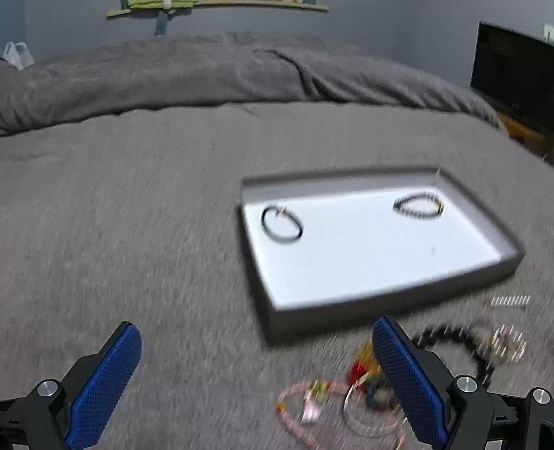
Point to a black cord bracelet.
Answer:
(281,223)

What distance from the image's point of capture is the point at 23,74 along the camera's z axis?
2.207 ft

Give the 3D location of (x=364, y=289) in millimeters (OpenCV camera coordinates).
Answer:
(79, 57, 264)

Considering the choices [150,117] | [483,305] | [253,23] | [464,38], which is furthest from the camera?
[253,23]

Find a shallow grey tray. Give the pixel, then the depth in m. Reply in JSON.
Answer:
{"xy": [357, 259], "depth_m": 0.294}

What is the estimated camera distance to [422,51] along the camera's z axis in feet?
6.157

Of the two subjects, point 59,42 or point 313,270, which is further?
point 59,42

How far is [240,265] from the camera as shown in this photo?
0.284 m

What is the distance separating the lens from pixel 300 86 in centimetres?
72.0

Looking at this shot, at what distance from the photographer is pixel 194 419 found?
0.536 ft

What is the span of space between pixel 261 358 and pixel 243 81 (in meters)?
0.666

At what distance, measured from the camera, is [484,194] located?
1.379 ft

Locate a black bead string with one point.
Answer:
[458,337]

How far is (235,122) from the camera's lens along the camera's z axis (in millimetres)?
599

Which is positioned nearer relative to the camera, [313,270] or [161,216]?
[313,270]

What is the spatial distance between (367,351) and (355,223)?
0.164 m

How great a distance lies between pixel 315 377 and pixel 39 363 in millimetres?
225

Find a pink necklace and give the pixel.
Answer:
(337, 427)

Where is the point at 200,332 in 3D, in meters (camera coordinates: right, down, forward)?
(-0.060, 0.084, 0.222)

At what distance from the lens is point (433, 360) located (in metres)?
0.079

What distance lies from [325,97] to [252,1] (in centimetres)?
172.8
